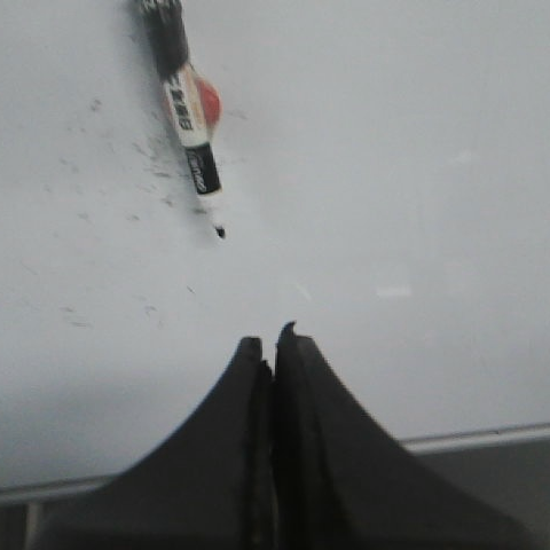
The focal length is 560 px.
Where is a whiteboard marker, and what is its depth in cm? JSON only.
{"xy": [193, 102], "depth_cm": 28.7}
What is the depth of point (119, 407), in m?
0.413
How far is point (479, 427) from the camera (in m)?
0.467
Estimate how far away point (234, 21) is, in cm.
29.5
